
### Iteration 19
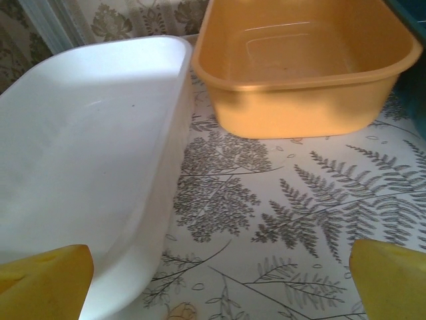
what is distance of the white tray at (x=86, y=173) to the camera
~9.2in
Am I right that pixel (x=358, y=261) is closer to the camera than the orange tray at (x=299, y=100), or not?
yes
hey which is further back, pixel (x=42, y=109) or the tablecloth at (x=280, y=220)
pixel (x=42, y=109)

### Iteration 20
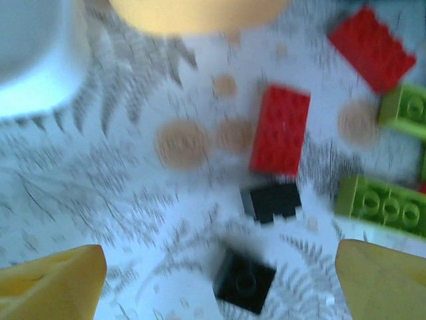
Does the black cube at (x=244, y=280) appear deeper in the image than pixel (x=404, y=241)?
no
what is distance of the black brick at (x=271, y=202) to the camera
~6.5in
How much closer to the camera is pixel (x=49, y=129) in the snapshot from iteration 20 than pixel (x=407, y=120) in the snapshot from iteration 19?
1.1in

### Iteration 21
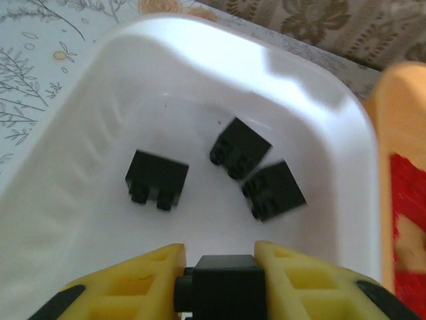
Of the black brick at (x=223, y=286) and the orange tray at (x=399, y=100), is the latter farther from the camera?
yes
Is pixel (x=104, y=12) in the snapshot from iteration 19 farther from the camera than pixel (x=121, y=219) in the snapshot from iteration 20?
yes

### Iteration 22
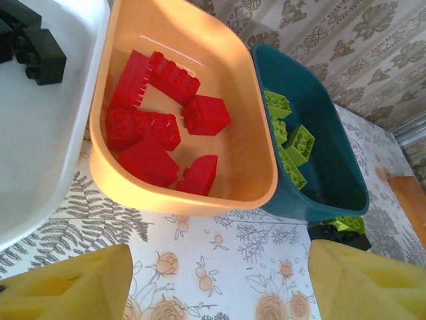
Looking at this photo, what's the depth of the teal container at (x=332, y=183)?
~14.3in
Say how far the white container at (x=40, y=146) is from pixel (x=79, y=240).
~3.0in
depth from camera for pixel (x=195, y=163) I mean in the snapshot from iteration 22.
~9.3in

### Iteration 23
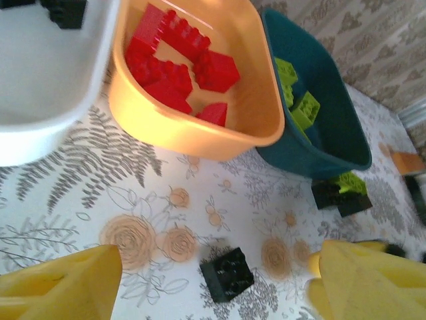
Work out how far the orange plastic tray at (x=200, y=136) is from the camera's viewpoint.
~8.0in
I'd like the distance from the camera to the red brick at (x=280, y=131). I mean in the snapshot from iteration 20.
~7.3in
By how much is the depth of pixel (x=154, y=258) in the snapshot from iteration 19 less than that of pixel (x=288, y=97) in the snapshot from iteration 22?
11.4in
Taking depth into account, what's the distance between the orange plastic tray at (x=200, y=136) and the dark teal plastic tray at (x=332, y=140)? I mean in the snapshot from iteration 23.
~10.1in
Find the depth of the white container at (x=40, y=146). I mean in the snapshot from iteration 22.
~7.7in
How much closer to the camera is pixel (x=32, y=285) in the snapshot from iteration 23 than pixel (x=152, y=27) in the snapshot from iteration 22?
9.3in
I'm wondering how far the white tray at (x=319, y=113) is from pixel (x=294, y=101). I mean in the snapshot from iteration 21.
~0.7in
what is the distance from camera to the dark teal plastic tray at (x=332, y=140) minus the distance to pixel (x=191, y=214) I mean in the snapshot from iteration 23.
~6.1in
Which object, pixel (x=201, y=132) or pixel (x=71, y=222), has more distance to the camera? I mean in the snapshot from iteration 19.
pixel (x=201, y=132)
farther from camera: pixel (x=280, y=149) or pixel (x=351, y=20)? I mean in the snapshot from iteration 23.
pixel (x=351, y=20)
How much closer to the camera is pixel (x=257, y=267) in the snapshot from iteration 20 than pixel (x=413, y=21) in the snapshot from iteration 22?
11.0in
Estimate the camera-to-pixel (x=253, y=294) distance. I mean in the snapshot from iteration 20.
~6.5in
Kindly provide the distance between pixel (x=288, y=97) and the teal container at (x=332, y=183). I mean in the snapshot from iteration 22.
~6.6in
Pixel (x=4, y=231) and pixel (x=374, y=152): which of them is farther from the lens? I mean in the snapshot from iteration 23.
pixel (x=374, y=152)
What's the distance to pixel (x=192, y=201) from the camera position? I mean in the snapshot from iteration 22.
~6.8in
